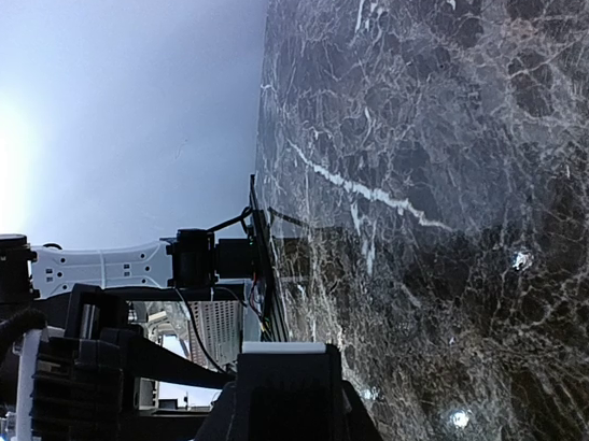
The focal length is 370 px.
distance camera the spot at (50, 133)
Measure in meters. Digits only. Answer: 0.591
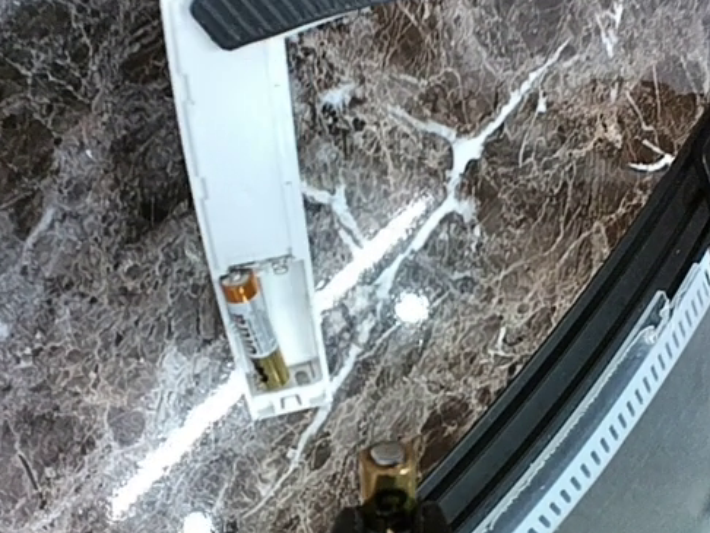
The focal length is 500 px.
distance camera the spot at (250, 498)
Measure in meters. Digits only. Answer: 0.203
